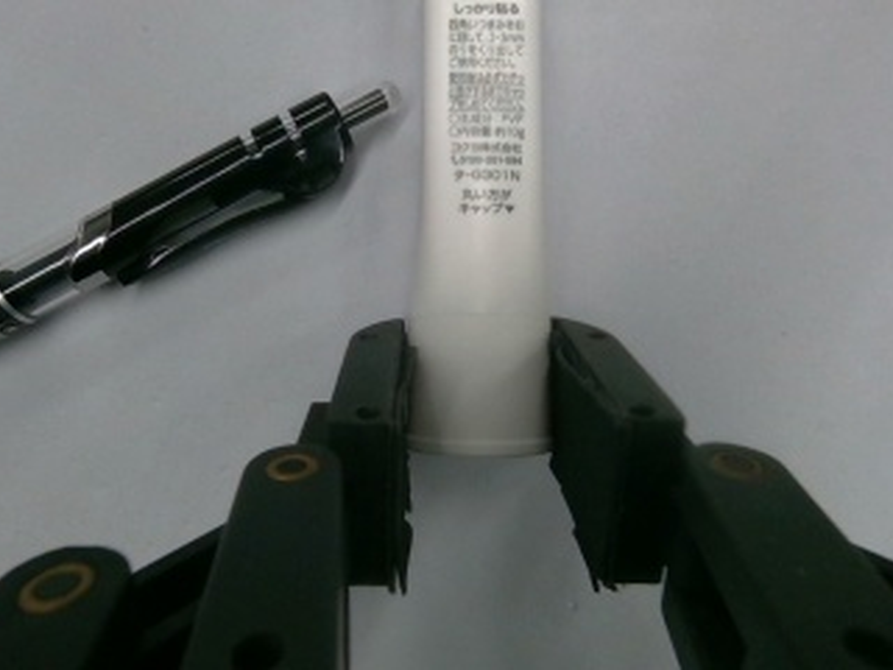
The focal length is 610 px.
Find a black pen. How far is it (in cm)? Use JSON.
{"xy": [274, 166], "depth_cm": 10.7}
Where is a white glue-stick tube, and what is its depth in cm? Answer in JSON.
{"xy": [481, 314], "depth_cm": 8.0}
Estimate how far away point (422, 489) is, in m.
0.116
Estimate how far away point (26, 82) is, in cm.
11.7
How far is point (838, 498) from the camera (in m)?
0.116
